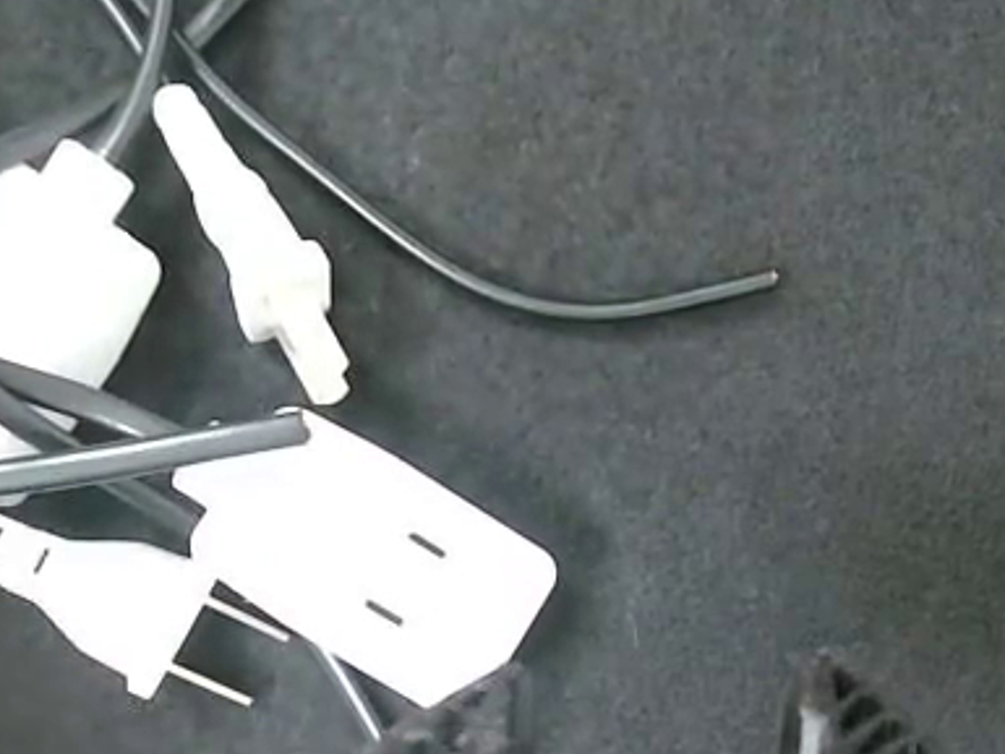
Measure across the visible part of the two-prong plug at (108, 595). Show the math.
Physical size ≈ 1.9 cm
Endpoints: (74, 646), (145, 543)
Apparent size = √((145 − 74)² + (646 − 543)²) = 125 px
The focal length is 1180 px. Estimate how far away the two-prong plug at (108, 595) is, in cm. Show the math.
Distance from the camera = focal length × physical size / apparent size = 1180 × 1.9 / 125 = 17.9 cm
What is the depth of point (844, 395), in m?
0.196
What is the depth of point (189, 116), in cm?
18.3
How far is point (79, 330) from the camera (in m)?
0.182
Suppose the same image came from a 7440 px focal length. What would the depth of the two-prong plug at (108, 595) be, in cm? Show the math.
Distance from the camera = focal length × physical size / apparent size = 7440 × 1.9 / 125 = 113.1 cm
